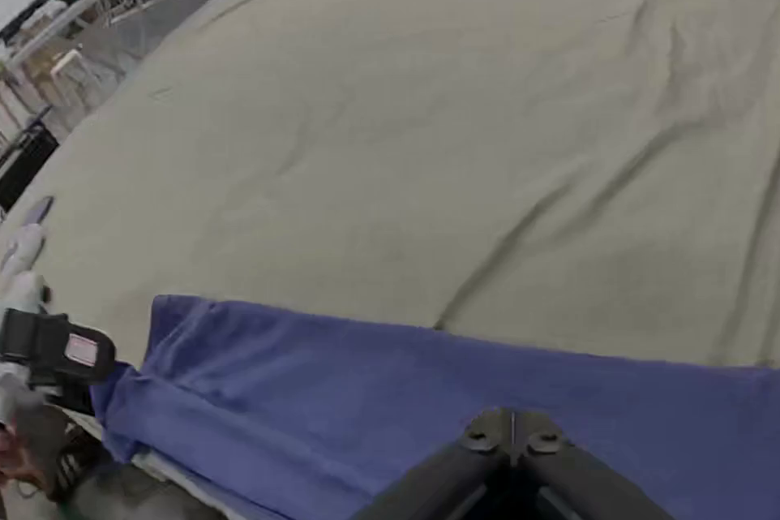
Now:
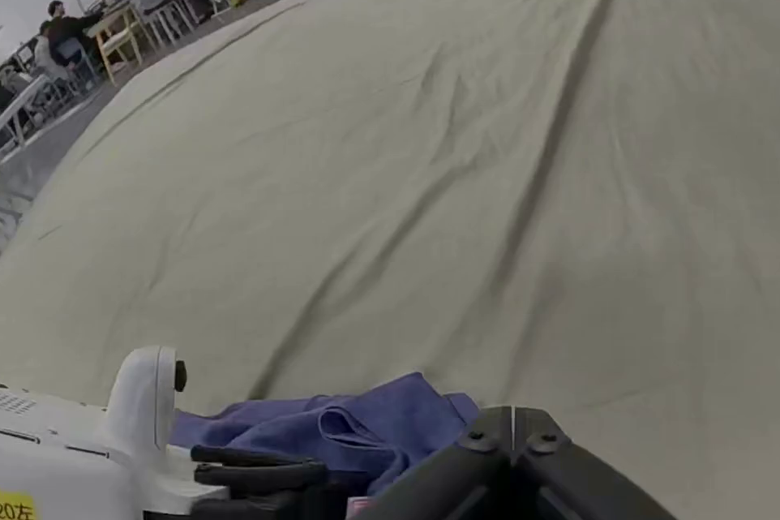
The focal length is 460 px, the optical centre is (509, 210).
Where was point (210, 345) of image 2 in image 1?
[364, 251]
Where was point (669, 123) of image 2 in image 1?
out of view
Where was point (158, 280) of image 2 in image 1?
[297, 163]
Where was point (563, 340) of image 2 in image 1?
out of view
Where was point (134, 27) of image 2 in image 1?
out of view
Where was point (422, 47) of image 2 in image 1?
out of view
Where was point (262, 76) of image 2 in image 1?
out of view
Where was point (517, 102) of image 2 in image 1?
[744, 70]
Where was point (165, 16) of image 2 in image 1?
out of view
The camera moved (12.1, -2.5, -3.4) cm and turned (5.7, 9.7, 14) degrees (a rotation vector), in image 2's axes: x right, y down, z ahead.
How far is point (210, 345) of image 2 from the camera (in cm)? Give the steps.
Same point in image 1: (364, 251)
Lens distortion: too large to triangulate
Depth by eye ≈ 36.1 cm
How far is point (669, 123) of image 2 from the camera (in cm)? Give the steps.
Same point in image 1: out of view, so can't triangulate
Depth by eye ≈ 42.5 cm
